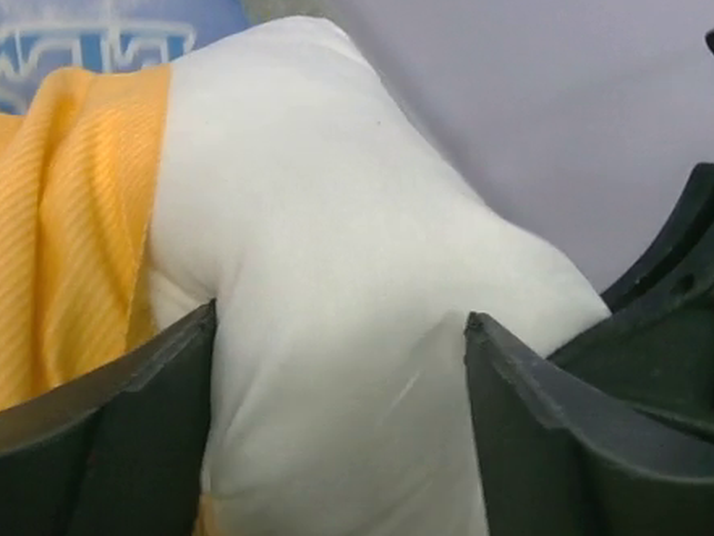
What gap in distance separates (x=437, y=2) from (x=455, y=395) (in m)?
0.643

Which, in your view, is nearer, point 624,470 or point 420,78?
point 624,470

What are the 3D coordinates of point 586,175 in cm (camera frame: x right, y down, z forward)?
(24.3, -9.7, 65.8)

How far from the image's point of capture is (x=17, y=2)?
13.57 inches

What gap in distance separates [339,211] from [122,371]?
0.216ft

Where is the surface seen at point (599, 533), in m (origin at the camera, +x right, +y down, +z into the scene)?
(0.025, 0.028, 0.066)

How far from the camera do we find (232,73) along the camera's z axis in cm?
16.8

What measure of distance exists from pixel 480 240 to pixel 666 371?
6.6 centimetres

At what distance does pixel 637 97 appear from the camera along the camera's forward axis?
1.932 feet

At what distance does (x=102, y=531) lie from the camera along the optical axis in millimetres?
87

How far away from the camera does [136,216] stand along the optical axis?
152 mm

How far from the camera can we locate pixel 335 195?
154 mm

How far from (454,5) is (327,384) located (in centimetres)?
64.2

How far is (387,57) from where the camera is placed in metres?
0.779

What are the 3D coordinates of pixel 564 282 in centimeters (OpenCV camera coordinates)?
(5.6, 0.4, 17.1)

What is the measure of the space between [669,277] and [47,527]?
16.5 cm

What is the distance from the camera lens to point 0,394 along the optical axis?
137 millimetres

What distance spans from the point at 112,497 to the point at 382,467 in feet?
0.234

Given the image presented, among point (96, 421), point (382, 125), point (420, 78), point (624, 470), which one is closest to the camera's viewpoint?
point (624, 470)

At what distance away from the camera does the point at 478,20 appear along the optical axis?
2.216ft

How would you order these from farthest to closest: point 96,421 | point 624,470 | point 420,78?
point 420,78 > point 96,421 > point 624,470

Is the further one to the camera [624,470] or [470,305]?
[470,305]
